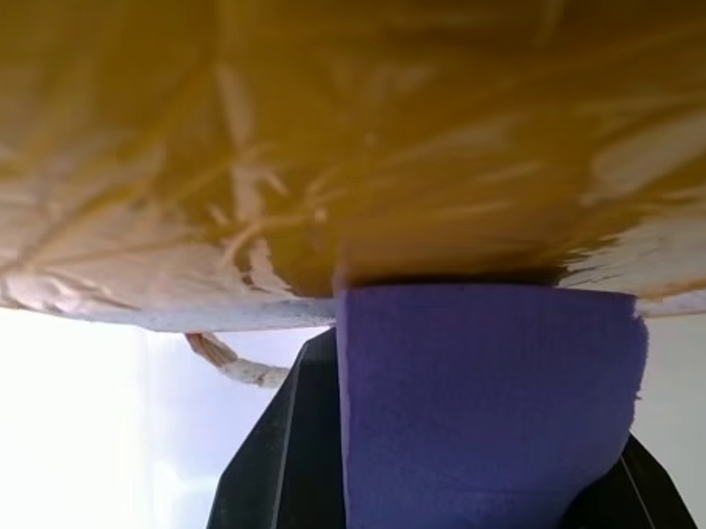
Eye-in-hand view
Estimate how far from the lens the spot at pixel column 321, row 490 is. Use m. 0.061
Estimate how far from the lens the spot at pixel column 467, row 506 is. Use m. 0.060
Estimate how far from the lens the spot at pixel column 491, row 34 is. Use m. 0.034
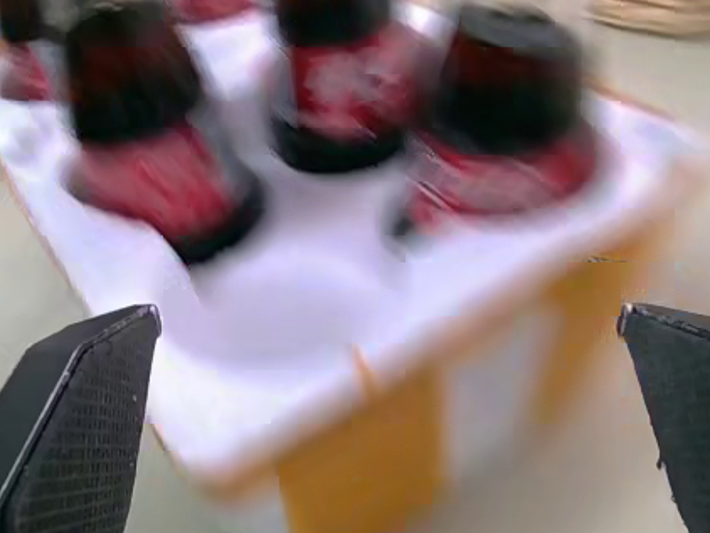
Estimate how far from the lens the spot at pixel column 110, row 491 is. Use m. 0.075
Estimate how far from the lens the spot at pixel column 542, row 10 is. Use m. 0.165
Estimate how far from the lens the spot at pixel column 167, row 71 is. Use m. 0.191
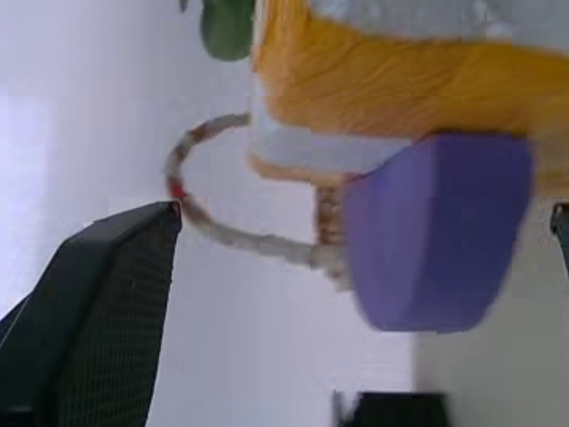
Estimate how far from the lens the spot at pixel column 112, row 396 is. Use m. 0.075
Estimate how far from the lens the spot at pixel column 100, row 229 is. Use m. 0.085
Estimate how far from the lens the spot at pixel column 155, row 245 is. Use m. 0.091
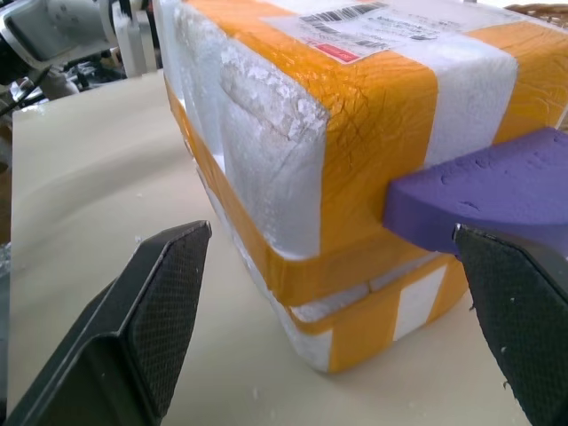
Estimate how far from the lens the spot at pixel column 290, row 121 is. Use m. 0.089
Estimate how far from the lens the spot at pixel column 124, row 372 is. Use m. 0.061
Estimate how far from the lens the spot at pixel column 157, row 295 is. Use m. 0.068
